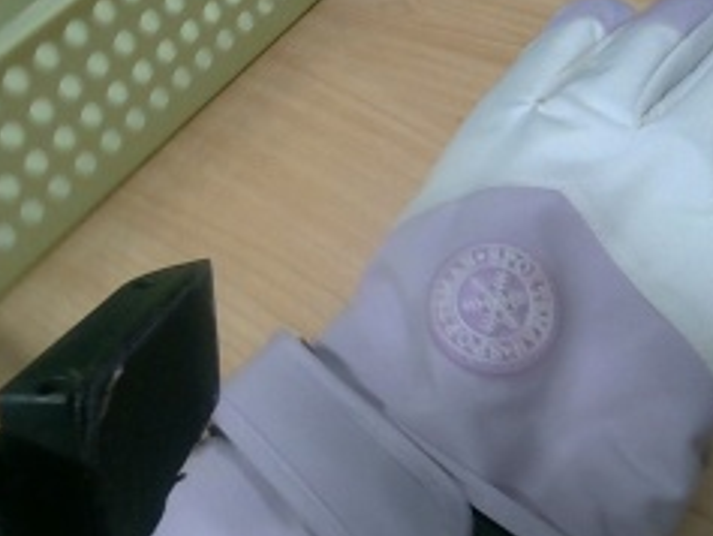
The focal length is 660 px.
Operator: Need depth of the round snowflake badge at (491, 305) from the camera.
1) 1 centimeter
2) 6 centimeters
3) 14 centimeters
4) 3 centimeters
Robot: 3
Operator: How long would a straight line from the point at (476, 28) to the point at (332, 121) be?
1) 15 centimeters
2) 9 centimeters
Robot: 2
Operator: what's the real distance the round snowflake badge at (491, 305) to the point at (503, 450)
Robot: 3 centimeters.
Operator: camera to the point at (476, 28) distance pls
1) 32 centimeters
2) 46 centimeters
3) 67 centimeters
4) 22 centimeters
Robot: 1
